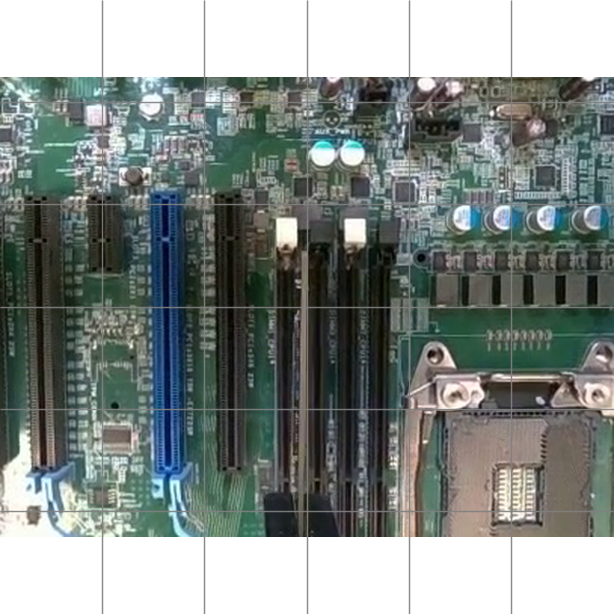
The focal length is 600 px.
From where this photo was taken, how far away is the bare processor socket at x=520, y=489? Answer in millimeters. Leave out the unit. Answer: 204
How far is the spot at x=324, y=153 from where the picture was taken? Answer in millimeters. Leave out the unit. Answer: 191
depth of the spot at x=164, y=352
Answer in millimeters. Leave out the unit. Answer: 186
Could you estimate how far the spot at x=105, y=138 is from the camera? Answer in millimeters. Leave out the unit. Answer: 193
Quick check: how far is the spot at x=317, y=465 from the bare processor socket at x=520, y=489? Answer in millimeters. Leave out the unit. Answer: 69
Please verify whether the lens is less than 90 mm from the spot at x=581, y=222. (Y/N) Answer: N
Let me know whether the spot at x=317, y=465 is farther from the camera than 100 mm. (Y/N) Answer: Y
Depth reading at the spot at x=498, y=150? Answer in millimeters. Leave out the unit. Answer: 202
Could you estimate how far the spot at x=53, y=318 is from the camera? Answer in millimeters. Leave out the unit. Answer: 185
